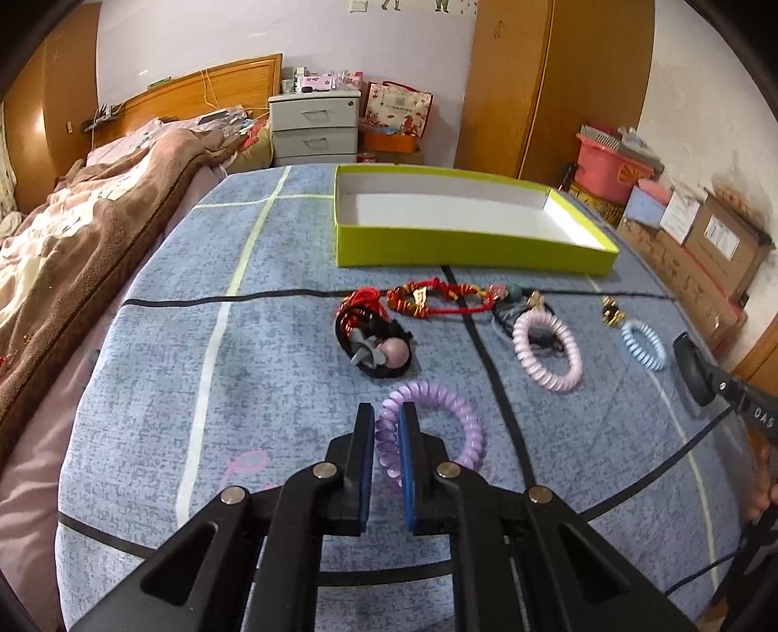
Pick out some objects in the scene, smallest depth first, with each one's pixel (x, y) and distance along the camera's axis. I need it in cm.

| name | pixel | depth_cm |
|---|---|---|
| purple spiral hair tie | [422, 392] | 14.4 |
| black hair tie | [369, 340] | 14.6 |
| pink spiral hair tie | [548, 380] | 14.9 |
| gold hair claw clip | [536, 301] | 18.3 |
| red beaded bracelet | [409, 299] | 19.1 |
| gold hair claw clip | [612, 315] | 19.7 |
| cardboard box | [385, 215] | 26.9 |
| pink plastic bucket | [610, 175] | 71.9 |
| white drawer cabinet | [314, 127] | 102.9 |
| cardboard box | [416, 158] | 141.6 |

